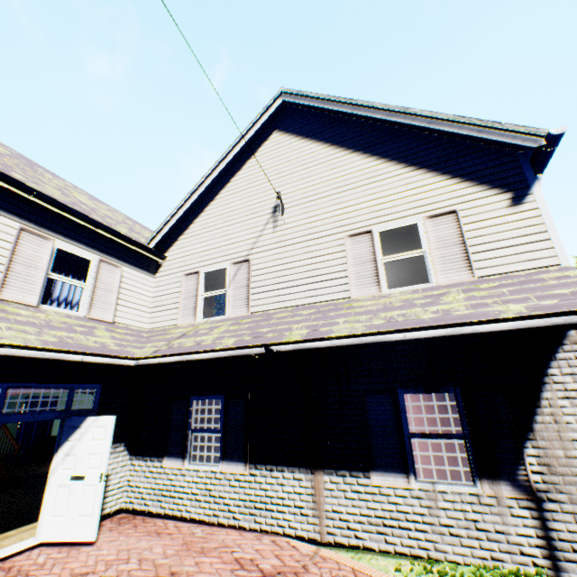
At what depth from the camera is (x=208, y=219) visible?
9117mm

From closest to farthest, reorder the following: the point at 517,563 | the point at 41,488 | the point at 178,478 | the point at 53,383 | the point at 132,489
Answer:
the point at 517,563 → the point at 53,383 → the point at 178,478 → the point at 132,489 → the point at 41,488

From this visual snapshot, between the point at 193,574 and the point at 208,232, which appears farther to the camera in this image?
the point at 208,232

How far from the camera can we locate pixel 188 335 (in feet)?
23.6

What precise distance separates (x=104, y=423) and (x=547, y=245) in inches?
374

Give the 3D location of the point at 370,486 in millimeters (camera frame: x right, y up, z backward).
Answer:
(1476, -3580, -5219)

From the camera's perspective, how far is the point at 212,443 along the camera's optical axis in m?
10.5

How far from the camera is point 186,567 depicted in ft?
15.4

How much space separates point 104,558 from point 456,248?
870cm

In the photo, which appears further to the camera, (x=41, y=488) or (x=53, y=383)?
(x=41, y=488)

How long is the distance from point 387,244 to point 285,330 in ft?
15.8

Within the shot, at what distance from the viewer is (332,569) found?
4.43 metres

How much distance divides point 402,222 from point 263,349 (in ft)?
13.6

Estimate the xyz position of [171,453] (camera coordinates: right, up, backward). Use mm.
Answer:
(-2869, -4066, -7090)

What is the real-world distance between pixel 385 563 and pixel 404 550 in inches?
14.8

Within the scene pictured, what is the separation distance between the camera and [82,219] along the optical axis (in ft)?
23.4

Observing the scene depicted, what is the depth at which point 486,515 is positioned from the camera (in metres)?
4.48

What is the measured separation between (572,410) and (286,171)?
312 inches

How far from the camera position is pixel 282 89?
8773mm

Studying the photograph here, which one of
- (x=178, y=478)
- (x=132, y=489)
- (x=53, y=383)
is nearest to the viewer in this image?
(x=53, y=383)

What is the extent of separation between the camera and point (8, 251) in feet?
19.6

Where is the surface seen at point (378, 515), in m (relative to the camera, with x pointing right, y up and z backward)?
(1.57, -3.96, -5.04)

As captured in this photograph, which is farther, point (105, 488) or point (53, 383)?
point (105, 488)
